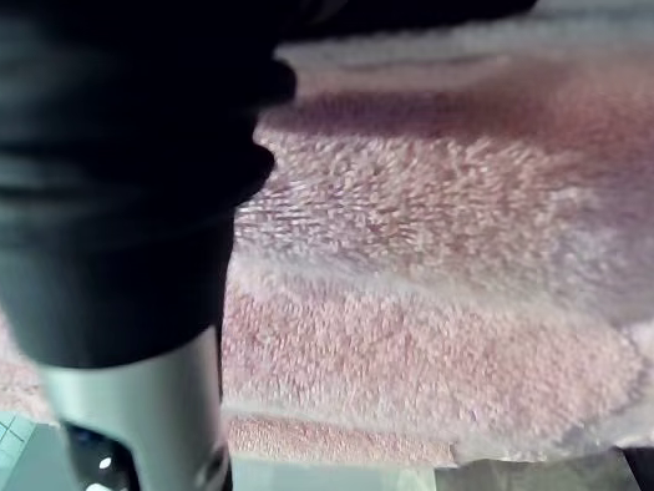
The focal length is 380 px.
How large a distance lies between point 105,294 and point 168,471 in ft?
0.146

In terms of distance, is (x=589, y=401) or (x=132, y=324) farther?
(x=589, y=401)

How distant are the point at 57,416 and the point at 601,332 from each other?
16.6 centimetres

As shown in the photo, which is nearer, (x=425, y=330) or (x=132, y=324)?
(x=132, y=324)

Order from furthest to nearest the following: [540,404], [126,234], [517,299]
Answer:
[540,404], [517,299], [126,234]

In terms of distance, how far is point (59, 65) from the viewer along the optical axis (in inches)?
1.69

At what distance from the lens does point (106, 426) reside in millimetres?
70

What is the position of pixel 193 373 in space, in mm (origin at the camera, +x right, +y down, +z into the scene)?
(-28, 26, 78)

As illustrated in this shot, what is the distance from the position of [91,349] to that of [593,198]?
129mm

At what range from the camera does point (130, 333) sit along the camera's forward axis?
6.8 centimetres

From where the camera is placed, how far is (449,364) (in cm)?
14.9

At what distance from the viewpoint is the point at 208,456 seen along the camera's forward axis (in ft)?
0.294

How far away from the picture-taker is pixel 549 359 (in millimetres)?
146

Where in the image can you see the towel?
(437,246)

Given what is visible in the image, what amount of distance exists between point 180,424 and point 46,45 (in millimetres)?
70

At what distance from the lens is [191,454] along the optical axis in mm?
86

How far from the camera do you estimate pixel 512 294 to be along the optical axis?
0.410ft

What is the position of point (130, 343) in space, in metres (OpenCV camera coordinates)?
(-0.036, 0.018, 0.068)
